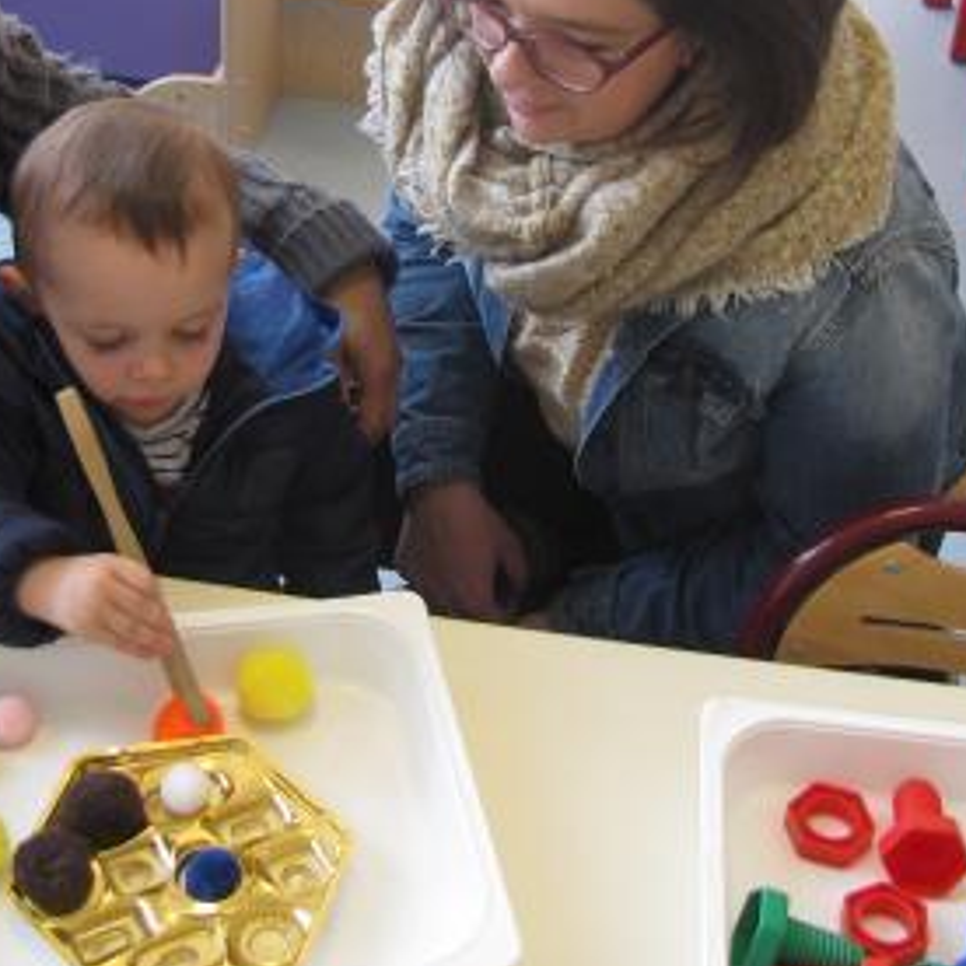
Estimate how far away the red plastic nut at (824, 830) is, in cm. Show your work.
Edges: (783, 824), (876, 824)
Actual size ≈ 4.8 cm
Size in pixels = 876 − 783 = 93 px
Focal length ≈ 1770 px
Depth = focal length × actual size / size in pixels = 1770 × 4.8 / 93 = 91.4 cm
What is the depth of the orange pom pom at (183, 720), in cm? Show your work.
Edges: (152, 719), (225, 719)
Actual size ≈ 3.9 cm
Size in pixels = 225 − 152 = 73 px
Depth = focal length × actual size / size in pixels = 1770 × 3.9 / 73 = 94.6 cm
